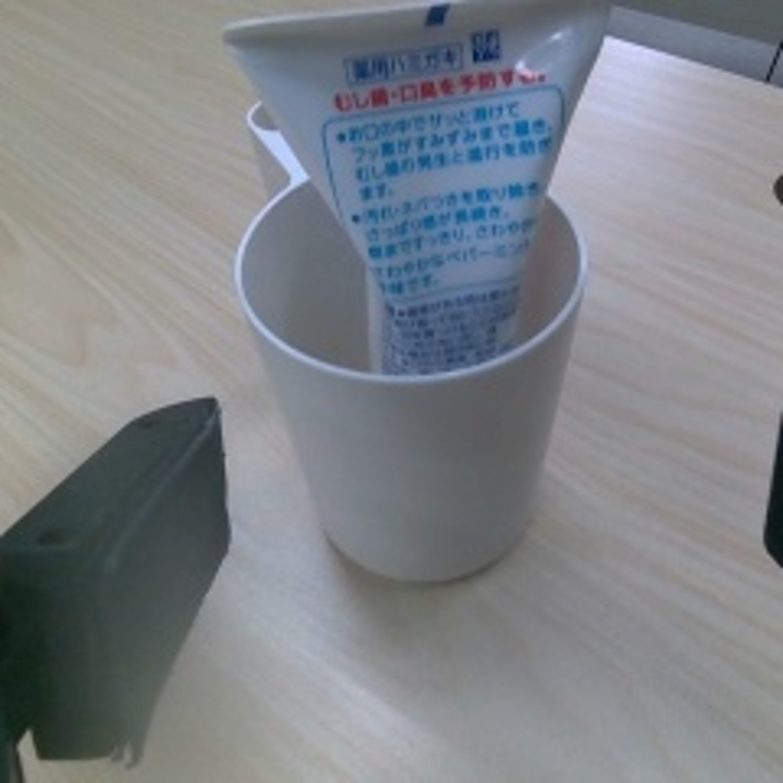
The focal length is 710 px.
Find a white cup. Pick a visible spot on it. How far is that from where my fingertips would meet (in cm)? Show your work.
Where the fingertips would meet: pixel (488, 432), depth ~ 11.2 cm
White cup: pixel (419, 412), depth ~ 13.6 cm
Forward = object depth - fingertip depth = 13.6 - 11.2 = 2.4 cm
Right of the fingertips ~ -1.1 cm
Down from the fingertips ~ -0.2 cm
Distance = sqrt(forward**2 + right**2 + down**2) = sqrt(2.4**2 + (-1.1)**2 + (-0.2)**2) = 2.6 cm
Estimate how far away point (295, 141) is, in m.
0.115
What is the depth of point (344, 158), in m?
0.116
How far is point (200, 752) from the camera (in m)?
0.180
